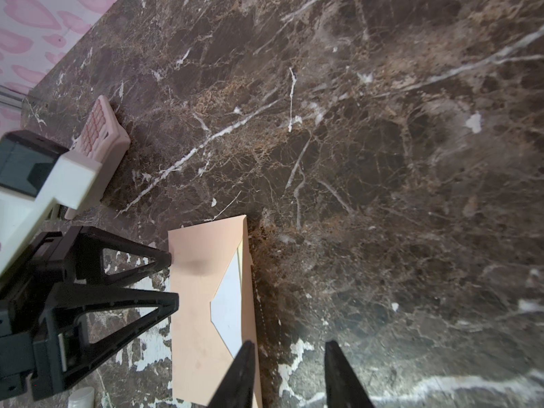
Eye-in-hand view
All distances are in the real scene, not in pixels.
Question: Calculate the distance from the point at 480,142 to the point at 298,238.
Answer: Approximately 13.3 centimetres.

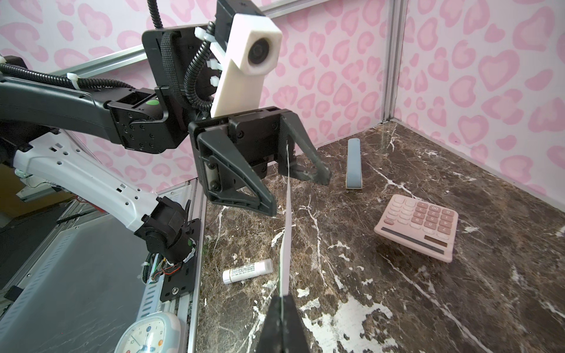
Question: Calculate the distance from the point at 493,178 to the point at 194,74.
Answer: Approximately 63.1 centimetres.

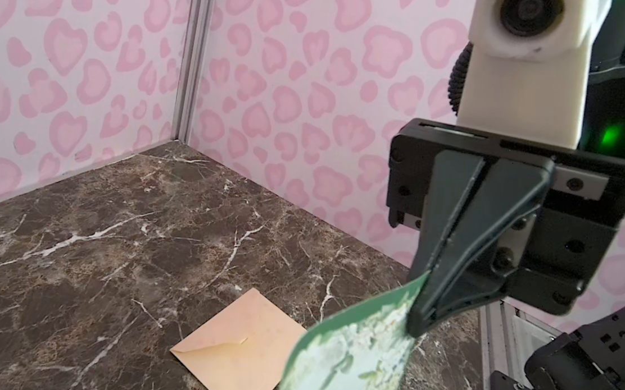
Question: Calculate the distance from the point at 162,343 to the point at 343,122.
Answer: Approximately 52.7 centimetres.

